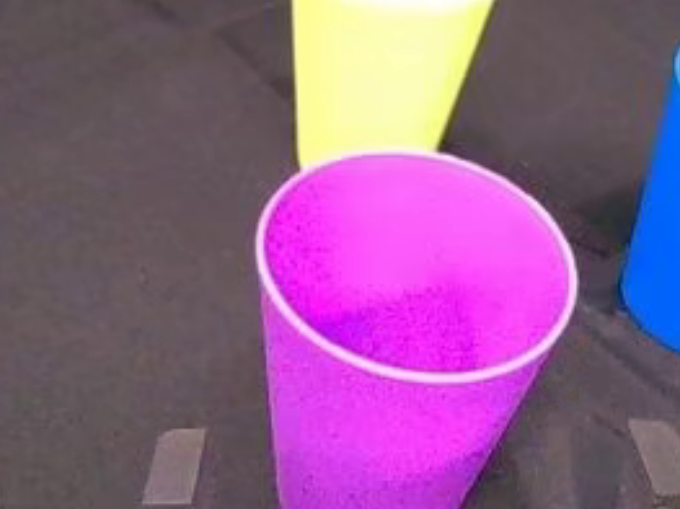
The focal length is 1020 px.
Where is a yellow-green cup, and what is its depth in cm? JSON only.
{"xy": [373, 86], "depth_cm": 29.4}
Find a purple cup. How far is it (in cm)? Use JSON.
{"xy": [420, 280], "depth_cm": 24.6}
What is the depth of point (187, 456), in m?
0.167
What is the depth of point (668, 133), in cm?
26.9
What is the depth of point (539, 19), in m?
0.440
